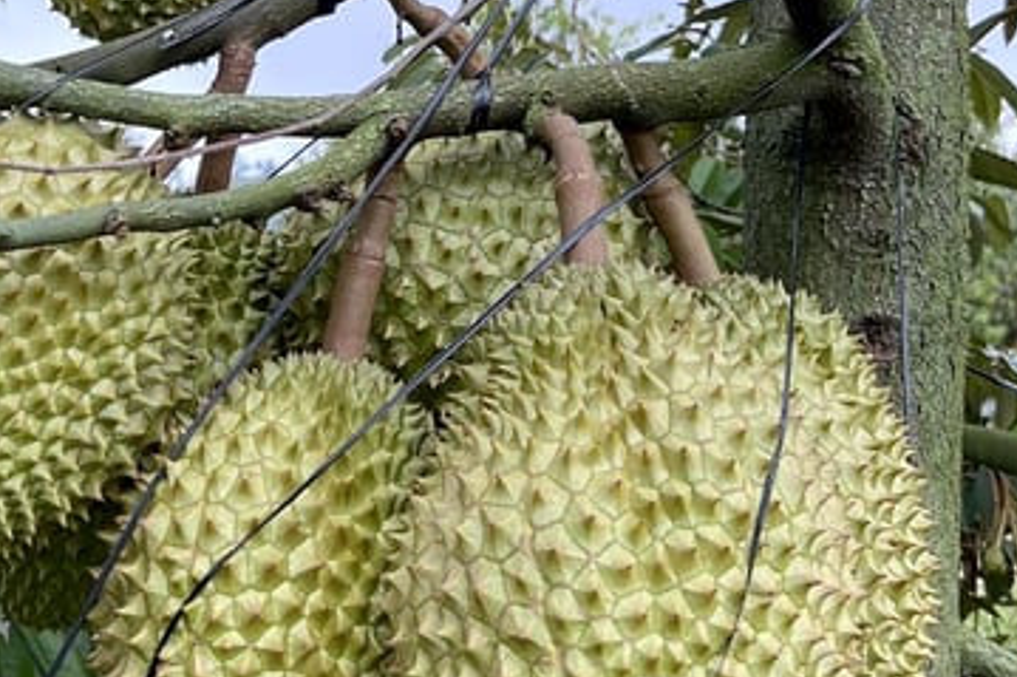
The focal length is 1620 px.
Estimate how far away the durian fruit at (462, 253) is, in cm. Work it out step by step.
Edge pixels: (280, 335), (626, 171)
Physical span ≈ 20.8 cm
Span in pixels = √((626 - 280)² + (335 - 171)²) = 383 px
Depth = focal length × physical span / span in pixels = 1620 × 20.8 / 383 = 88.0 cm
